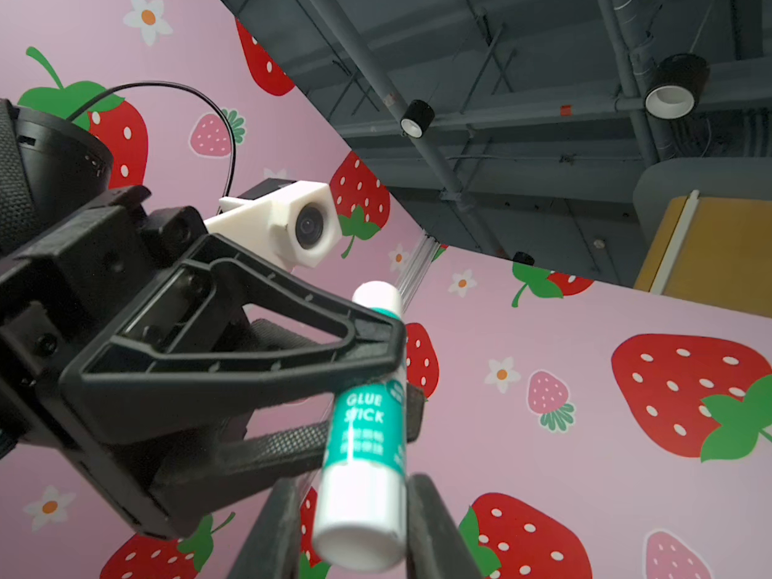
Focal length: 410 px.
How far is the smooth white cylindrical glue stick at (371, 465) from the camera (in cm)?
8.5
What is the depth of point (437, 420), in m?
0.748
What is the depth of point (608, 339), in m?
0.639
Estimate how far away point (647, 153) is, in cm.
197.8
